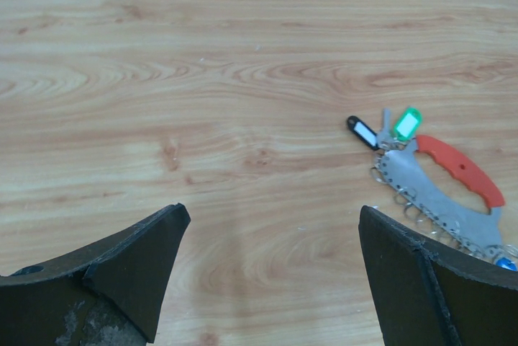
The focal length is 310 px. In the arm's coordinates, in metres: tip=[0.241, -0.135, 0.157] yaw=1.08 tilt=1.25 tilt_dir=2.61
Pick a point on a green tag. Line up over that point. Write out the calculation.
Green tag: pixel (409, 122)
Where the gripper would land: (249, 251)
Offset right in the image ~ 0.173 m
Offset up in the image ~ 0.142 m
Image right, in the arm's axes = (cos(yaw), sin(yaw)) = (cos(1.08), sin(1.08)) = (0.471, 0.882)
Image up, in the arm's axes = (-sin(yaw), cos(yaw)) = (-0.882, 0.471)
Move = offset right * image right + offset up * image up = 0.173 * (0.471, 0.882) + 0.142 * (-0.882, 0.471) = (-0.044, 0.219) m
Goal = tip + move = (0.241, -0.135) + (-0.044, 0.219) = (0.197, 0.084) m
Length of the move = sqrt((-0.044)**2 + 0.219**2) = 0.223 m
Lined up before moving (within 0.02 m)? 0.223 >= 0.02, so no
